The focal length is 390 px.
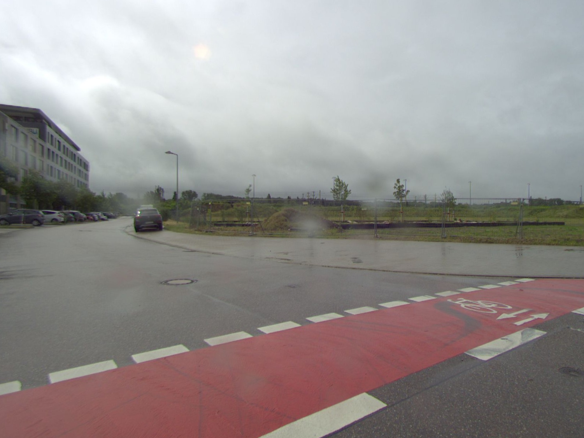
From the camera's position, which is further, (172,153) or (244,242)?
(172,153)

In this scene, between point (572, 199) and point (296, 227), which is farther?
point (296, 227)

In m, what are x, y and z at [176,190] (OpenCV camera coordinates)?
(-12.05, -2.92, 41.64)

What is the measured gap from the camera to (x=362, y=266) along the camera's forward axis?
10611mm

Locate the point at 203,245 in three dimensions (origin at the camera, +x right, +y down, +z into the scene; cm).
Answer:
(-405, 118, 1810)

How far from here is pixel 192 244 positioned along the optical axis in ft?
60.6

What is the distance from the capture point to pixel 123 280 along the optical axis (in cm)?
817

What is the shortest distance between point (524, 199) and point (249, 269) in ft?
45.5

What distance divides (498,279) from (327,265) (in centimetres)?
460

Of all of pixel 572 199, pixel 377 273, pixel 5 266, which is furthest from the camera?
pixel 572 199

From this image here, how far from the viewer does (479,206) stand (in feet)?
59.5

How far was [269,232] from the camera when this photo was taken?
77.6 feet

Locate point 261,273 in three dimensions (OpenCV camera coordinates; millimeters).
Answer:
(-704, 1246, 9246)

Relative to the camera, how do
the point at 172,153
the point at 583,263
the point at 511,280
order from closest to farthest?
the point at 511,280 → the point at 583,263 → the point at 172,153

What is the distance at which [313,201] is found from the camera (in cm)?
2046

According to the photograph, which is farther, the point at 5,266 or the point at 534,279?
the point at 5,266

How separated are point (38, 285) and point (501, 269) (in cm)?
1026

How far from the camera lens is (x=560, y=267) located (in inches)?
372

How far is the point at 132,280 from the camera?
811 cm

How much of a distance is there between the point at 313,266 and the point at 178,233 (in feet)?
50.5

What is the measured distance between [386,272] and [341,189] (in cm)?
4262

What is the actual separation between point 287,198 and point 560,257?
43.0ft

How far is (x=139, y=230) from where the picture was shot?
96.3ft
